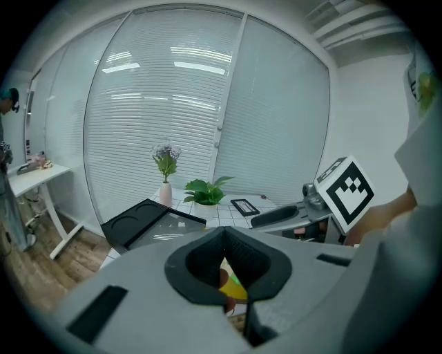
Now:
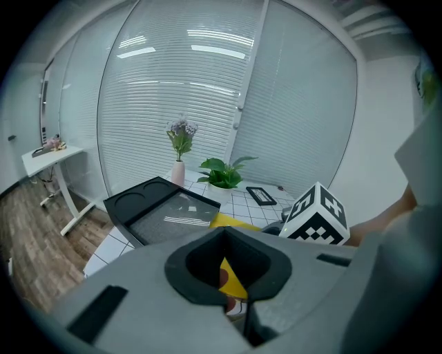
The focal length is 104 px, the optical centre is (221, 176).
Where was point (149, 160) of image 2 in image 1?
[136, 180]
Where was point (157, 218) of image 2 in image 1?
[150, 237]
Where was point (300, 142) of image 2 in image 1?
[278, 153]
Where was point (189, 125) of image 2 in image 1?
[173, 150]
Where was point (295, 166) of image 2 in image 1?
[275, 175]
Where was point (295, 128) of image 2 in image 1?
[272, 141]
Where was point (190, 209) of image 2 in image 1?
[179, 226]
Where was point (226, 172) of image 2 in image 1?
[210, 190]
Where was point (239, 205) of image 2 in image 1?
[225, 218]
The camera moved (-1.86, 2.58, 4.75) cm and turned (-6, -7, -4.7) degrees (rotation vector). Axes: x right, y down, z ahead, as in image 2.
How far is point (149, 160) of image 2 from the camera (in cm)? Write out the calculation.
In image 1: (136, 180)
Lens distortion: too large to triangulate
Depth ≈ 64.4 cm
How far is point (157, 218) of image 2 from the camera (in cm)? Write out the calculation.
In image 1: (150, 237)
Lens distortion: too large to triangulate
Depth ≈ 21.7 cm
